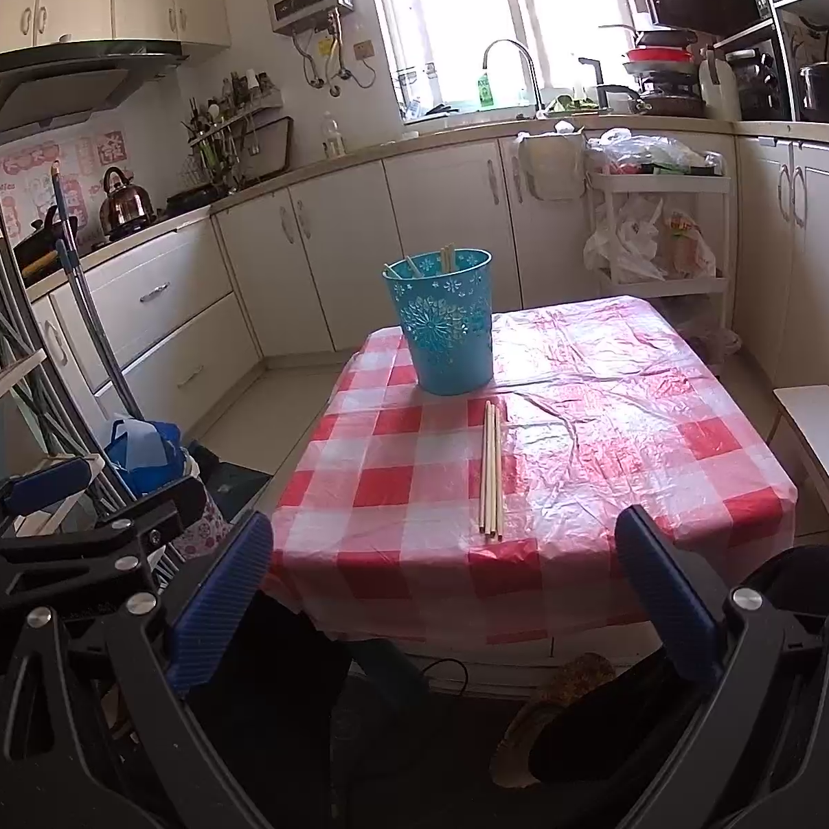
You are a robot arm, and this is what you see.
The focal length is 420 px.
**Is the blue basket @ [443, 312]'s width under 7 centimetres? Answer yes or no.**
No

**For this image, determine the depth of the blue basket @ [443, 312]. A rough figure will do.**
47 centimetres

